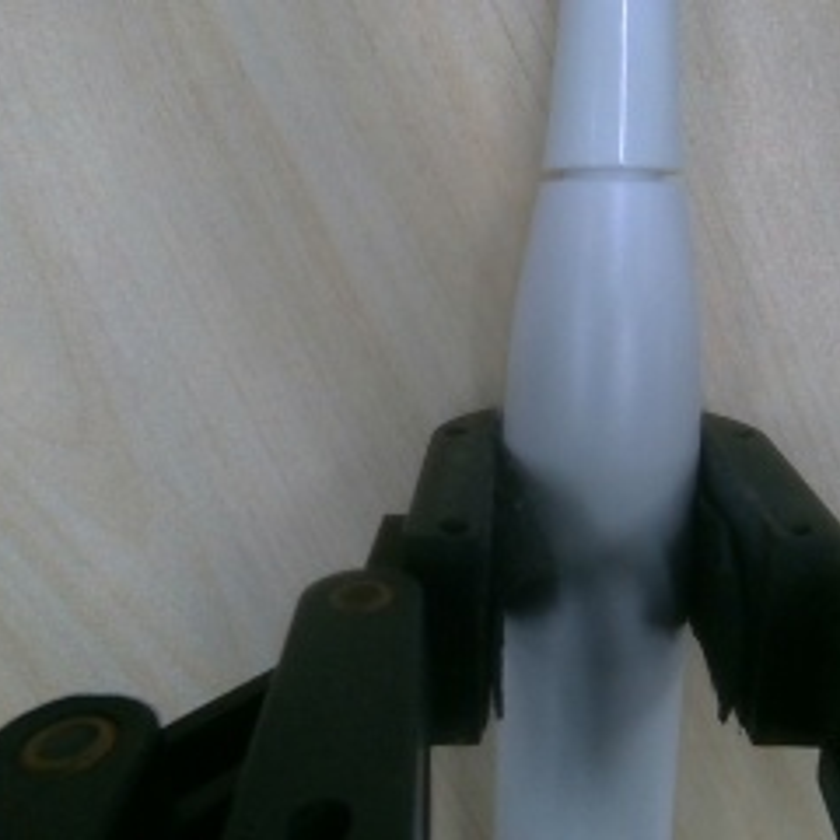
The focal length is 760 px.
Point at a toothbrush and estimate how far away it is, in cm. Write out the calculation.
Pixel: (607, 369)
Edge pixels: (505, 418), (697, 422)
Size in pixels = √((697 - 505)² + (422 - 418)²) = 192 px
Physical size ≈ 2.1 cm
Distance from the camera = focal length · physical size / size in pixels = 760 · 2.1 / 192 = 8.3 cm
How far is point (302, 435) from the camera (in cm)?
11.0
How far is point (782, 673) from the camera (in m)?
0.075
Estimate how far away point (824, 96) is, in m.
0.097
